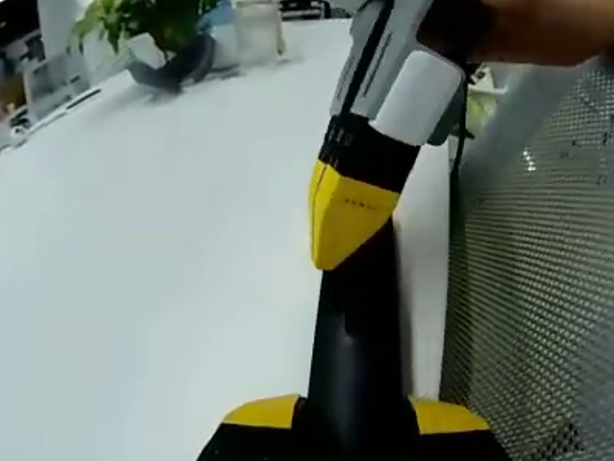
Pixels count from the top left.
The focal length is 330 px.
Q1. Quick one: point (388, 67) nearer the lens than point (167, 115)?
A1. Yes

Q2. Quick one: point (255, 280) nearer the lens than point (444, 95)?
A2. No

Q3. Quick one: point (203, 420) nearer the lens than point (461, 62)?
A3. No

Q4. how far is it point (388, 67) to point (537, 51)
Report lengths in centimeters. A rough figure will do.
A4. 9 centimeters

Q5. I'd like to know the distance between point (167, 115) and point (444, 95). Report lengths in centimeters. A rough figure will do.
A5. 43 centimeters

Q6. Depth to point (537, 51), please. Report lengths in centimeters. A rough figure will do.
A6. 11 centimeters

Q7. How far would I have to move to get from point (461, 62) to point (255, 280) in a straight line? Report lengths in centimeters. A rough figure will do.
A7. 15 centimeters

